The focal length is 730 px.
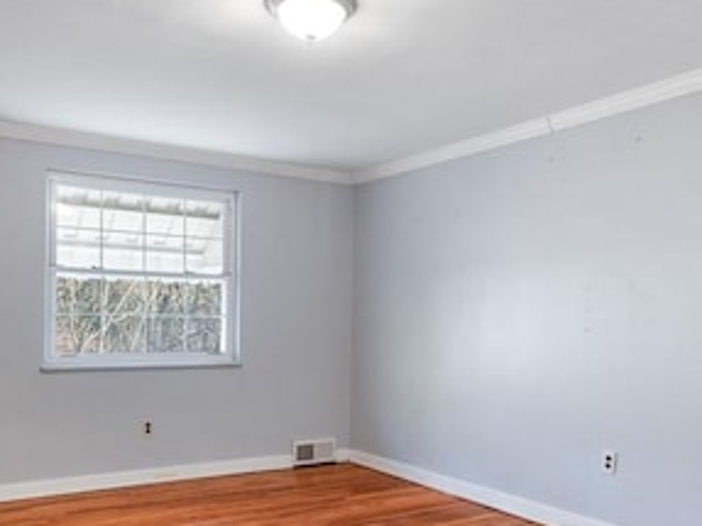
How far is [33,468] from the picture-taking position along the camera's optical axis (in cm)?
463

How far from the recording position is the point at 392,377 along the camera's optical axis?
5560mm

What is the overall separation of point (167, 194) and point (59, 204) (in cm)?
75

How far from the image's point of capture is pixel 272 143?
5.10 m

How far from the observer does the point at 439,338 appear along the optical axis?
514 cm

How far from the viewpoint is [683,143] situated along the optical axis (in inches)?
144

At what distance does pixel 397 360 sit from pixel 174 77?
274cm

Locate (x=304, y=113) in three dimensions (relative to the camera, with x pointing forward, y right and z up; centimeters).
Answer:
(440, -28, 88)

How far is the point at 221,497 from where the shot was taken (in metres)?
4.64

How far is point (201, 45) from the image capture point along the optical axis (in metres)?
3.34

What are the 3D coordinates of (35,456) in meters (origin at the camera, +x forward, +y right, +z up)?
(4.65, -2.04, -1.26)

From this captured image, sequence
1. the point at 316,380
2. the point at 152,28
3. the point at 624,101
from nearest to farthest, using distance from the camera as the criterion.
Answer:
1. the point at 152,28
2. the point at 624,101
3. the point at 316,380

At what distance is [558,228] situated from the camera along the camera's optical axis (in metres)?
4.29

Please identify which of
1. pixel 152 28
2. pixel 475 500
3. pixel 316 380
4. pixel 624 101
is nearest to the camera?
pixel 152 28

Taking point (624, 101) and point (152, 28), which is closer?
point (152, 28)

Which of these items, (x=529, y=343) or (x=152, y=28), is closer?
(x=152, y=28)

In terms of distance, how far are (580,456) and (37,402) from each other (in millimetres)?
3395

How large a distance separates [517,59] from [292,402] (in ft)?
10.7

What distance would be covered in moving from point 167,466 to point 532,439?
2548 mm

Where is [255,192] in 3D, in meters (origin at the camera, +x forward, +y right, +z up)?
(5.64, -0.73, 0.53)

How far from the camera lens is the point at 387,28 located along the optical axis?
3130 millimetres

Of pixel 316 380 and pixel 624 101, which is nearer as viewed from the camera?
pixel 624 101

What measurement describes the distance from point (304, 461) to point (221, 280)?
1.57 metres
